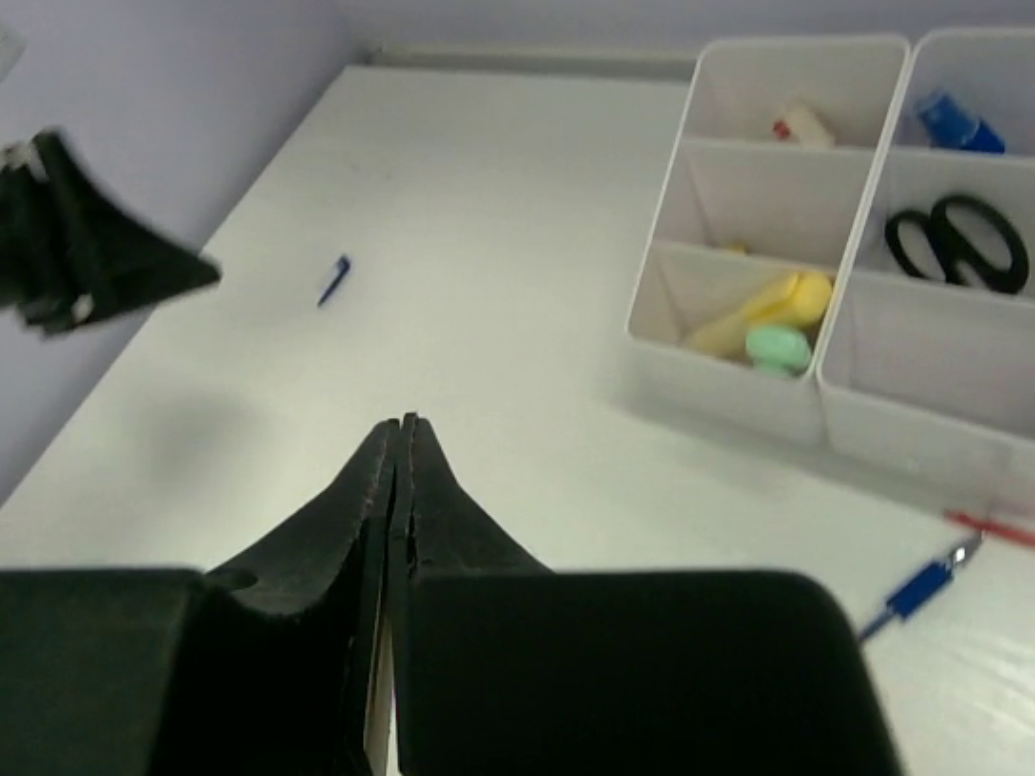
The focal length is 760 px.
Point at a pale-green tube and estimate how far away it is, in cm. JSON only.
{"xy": [781, 347], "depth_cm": 29.8}
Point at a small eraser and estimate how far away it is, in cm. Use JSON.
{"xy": [801, 126], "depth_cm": 36.9}
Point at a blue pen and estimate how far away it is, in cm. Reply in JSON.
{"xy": [917, 590], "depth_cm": 32.3}
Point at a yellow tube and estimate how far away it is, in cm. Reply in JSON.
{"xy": [760, 309], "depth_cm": 35.0}
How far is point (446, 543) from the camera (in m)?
0.09
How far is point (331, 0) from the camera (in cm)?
82.2
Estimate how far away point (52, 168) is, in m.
0.38
